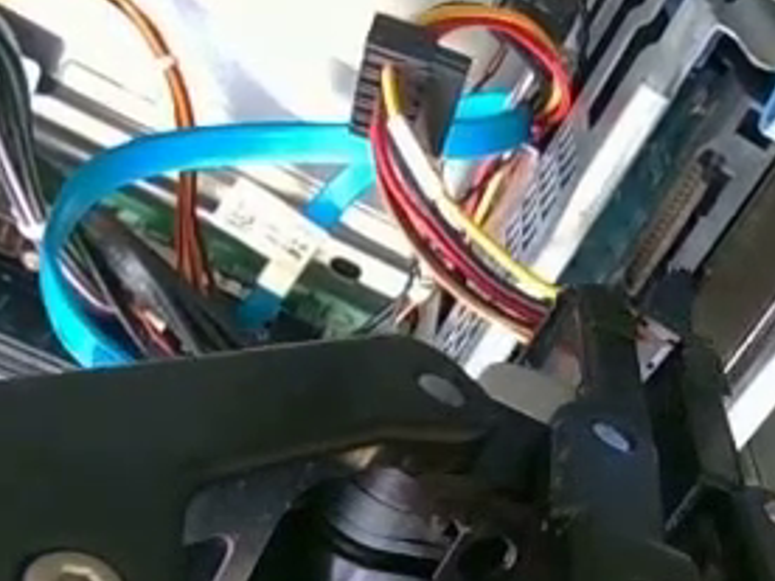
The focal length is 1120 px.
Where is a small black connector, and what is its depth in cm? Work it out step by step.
Pixel: (433, 74)
Opposite edges: (361, 71), (458, 99)
Span in the image = √((458 − 361)² + (99 − 71)²) = 101 px
True span ≈ 1.4 cm
Distance from the camera = focal length × true span / span in the image = 1120 × 1.4 / 101 = 15.5 cm
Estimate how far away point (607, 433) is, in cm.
12.1
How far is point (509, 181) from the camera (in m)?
0.233
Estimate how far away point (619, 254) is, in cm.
16.8
